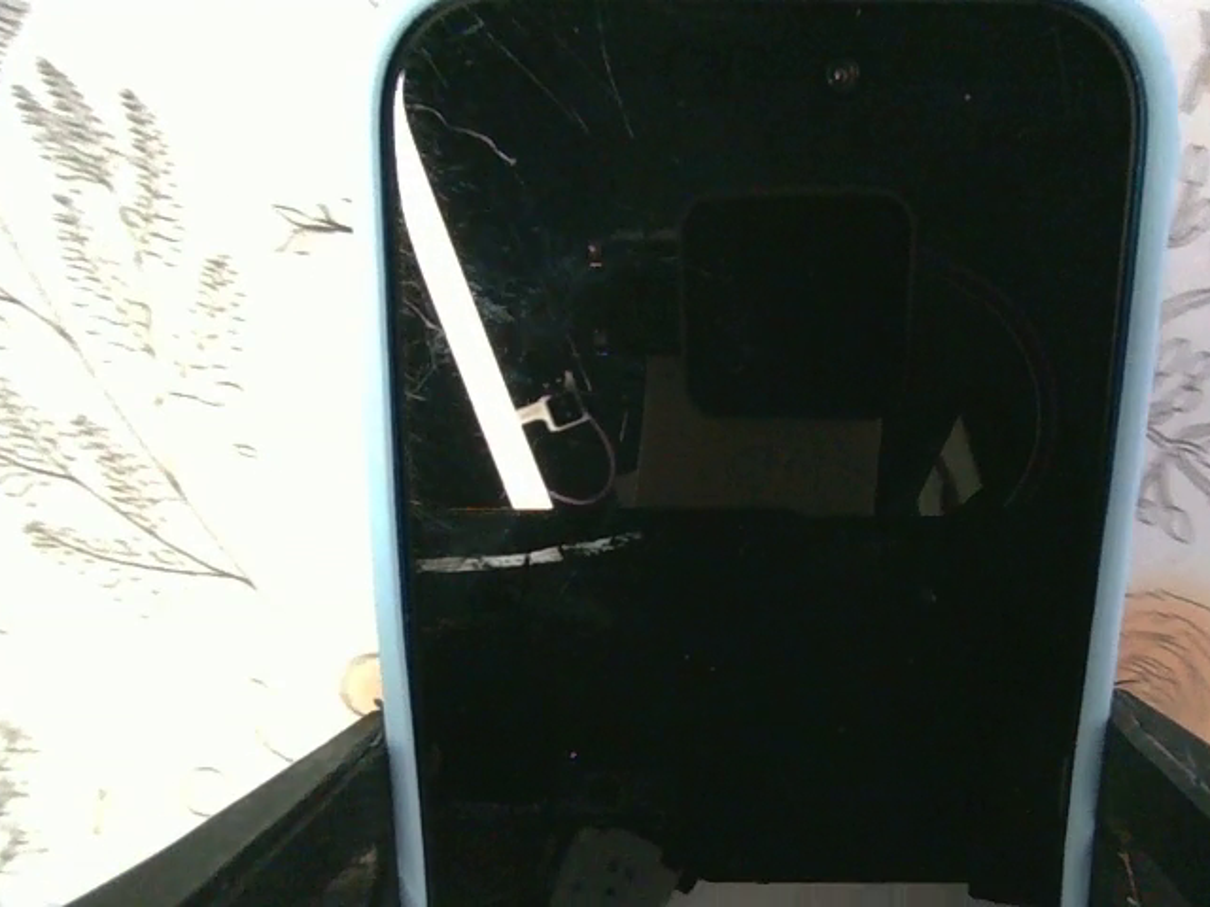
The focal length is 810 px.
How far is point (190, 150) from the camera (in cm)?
8.6
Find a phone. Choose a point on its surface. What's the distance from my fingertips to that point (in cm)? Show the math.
Where the fingertips would meet: pixel (744, 749), depth ≈ 9.5 cm
Phone: pixel (755, 473), depth ≈ 8.4 cm
Ahead = object depth - fingertip depth = 8.4 - 9.5 = -1.1 cm
Right of the fingertips ≈ 0.1 cm
Down from the fingertips ≈ -3.3 cm
Total distance = sqrt(ahead^2 + right^2 + down^2) = sqrt((-1.1)^2 + 0.1^2 + (-3.3)^2) = 3.5 cm
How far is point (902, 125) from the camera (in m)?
0.076
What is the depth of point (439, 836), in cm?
9.1
